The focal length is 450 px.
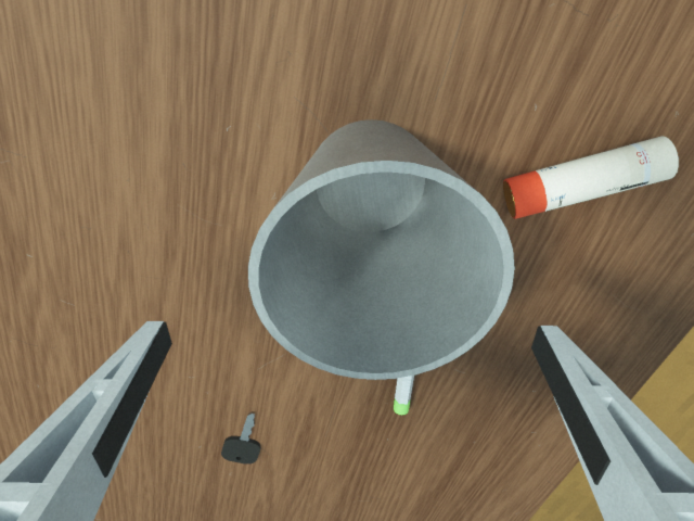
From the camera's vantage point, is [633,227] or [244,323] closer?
[633,227]

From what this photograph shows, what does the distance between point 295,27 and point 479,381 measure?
218mm

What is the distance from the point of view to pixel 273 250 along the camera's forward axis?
0.474ft

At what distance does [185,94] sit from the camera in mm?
184

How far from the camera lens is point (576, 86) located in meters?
0.181

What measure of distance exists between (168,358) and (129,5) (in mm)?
184

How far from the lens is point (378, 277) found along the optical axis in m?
0.189

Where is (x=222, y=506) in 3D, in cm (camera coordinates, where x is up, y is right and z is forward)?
(-19.3, -9.8, 35.0)

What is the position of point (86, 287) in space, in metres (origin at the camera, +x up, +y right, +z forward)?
(-0.014, -0.139, 0.237)

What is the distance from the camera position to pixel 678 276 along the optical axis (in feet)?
0.756

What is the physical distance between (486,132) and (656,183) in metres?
0.085

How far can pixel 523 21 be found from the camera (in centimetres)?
16.9

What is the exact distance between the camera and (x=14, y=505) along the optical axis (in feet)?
0.254

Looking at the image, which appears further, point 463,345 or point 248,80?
point 248,80

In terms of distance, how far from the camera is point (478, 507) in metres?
0.348

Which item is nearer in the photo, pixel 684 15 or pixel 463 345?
pixel 463 345

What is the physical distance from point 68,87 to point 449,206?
16.2 centimetres
